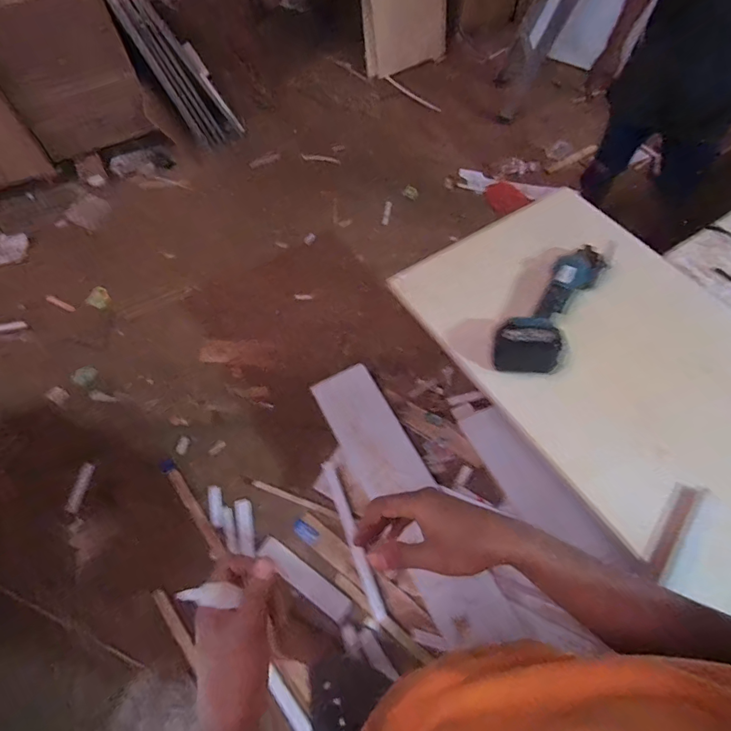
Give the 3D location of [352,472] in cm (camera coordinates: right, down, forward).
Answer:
(-4.3, 35.5, 139.3)

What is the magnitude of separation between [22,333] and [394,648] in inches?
74.05

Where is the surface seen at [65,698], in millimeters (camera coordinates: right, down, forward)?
(-827, 917, 1158)

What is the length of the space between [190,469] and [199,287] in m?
0.803

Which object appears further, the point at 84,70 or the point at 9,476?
the point at 84,70

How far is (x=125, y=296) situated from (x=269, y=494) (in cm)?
116.9

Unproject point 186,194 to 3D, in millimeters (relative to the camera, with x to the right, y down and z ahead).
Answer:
(-976, -935, 2295)

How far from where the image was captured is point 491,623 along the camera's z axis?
1.136m

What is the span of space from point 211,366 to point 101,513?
64.6 cm

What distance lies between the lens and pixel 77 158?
200.7cm

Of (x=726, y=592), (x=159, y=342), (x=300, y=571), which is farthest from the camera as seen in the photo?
(x=159, y=342)

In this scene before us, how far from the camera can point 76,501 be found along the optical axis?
1.353m

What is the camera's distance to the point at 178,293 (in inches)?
72.87

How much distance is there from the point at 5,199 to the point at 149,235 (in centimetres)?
60.4

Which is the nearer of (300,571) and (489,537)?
(489,537)

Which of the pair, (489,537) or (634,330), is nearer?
(489,537)

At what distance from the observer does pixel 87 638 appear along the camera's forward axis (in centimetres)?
127.5

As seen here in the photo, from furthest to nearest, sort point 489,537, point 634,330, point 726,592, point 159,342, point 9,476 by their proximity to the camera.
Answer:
point 159,342, point 9,476, point 634,330, point 726,592, point 489,537

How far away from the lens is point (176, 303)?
1836 millimetres

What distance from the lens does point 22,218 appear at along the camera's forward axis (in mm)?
1988

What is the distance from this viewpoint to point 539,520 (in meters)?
1.330

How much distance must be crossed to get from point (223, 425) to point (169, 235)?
1.168 metres

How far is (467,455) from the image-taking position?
145.3cm
